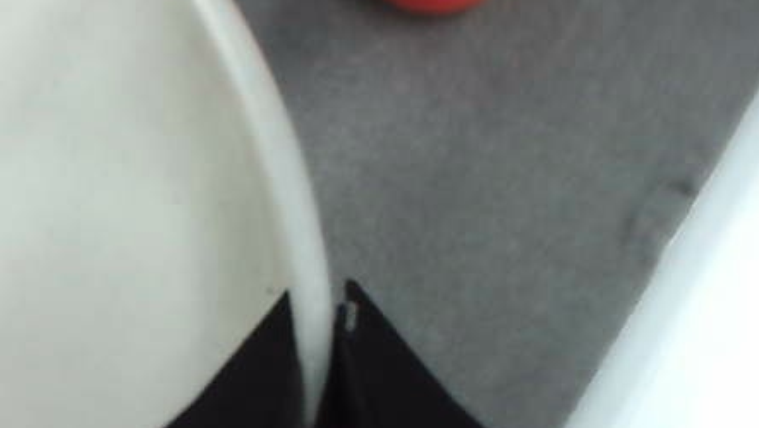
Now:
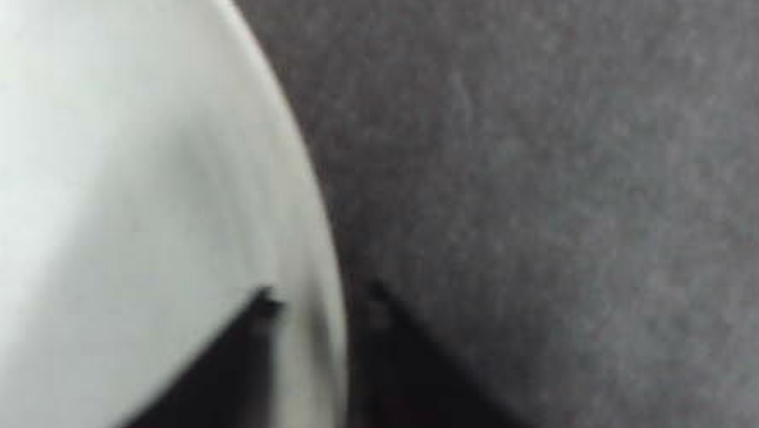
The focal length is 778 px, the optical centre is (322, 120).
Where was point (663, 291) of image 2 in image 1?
[566, 295]
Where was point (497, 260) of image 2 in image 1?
[509, 285]
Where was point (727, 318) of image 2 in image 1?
[587, 304]
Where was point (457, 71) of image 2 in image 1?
[494, 216]
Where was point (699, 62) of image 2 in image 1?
[575, 216]
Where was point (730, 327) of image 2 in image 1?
[588, 307]
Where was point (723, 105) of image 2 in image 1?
[583, 231]
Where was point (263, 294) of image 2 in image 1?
on the gripper
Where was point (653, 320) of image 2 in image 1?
[563, 305]
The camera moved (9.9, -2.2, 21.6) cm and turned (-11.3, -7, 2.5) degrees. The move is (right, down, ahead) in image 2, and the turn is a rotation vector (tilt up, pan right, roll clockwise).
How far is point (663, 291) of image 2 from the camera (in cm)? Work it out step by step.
Match in image 1: (566, 295)
Lens distortion: small
Without the rotation = (566, 295) rotated by (11.3, 7, -2.5) degrees = (672, 130)
Parallax in y = 130 - 291 = -161 px
Pixels from centre = 130 - 120 = 10 px
Depth = (focal length * move down - pixels from centre * move ahead) / parallax = (778 * (-2.2) - 10 * 21.6) / (-161) = (-1711.6 - 216) / (-161) = -1927.6 / (-161) = 12.0 cm
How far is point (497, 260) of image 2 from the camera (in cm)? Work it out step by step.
Match in image 1: (509, 285)
Lens distortion: small
Without the rotation = (509, 285) rotated by (11.3, 7, -2.5) degrees = (612, 122)
Parallax in y = 122 - 260 = -138 px
Pixels from centre = 122 - 120 = 2 px
Depth = (focal length * move down - pixels from centre * move ahead) / parallax = (778 * (-2.2) - 2 * 21.6) / (-138) = (-1711.6 - 43.2) / (-138) = -1754.8 / (-138) = 12.7 cm
